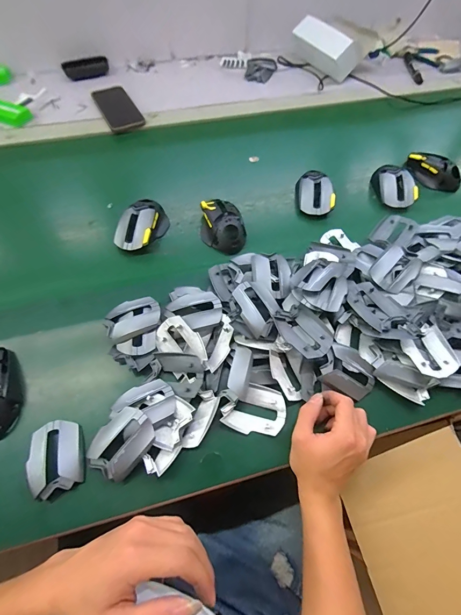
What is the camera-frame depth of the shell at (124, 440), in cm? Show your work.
Edges: (145, 414), (102, 474)
Physical span across the view ≈ 8.7 cm
Span in the image = √((145 - 102)² + (474 - 414)²) = 74 px
Focal length ≈ 310 px
Distance = focal length × physical span / span in the image = 310 × 8.7 / 74 = 36.4 cm
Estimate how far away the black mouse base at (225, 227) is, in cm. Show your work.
Edges: (224, 200), (224, 254)
Physical span across the view ≈ 9.6 cm
Span in the image = 254 - 200 = 54 px
Distance = focal length × physical span / span in the image = 310 × 9.6 / 54 = 55.1 cm
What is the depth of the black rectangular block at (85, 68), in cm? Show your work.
Edges: (64, 72), (109, 64)
Physical span across the view ≈ 11.3 cm
Span in the image = √((109 - 64)² + (72 - 64)²) = 46 px
Distance = focal length × physical span / span in the image = 310 × 11.3 / 46 = 76.2 cm
